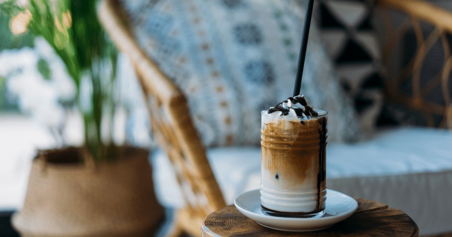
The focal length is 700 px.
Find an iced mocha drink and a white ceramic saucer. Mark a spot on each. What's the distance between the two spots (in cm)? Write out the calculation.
Iced mocha drink: pixel (293, 160), depth ≈ 82.8 cm
White ceramic saucer: pixel (330, 217), depth ≈ 80.6 cm
Difference in the image plane ≈ 7.6 cm
Depth difference = 82.8 - 80.6 = 2.2 cm
Straight-line distance = sqrt(difference in the image plane^2 + depth difference^2) = sqrt(7.6^2 + 2.2^2) = 7.9 cm
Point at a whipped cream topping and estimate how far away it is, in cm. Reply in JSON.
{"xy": [293, 108], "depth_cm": 84.7}
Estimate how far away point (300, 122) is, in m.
0.825
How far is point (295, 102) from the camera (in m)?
0.852
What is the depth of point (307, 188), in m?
0.833
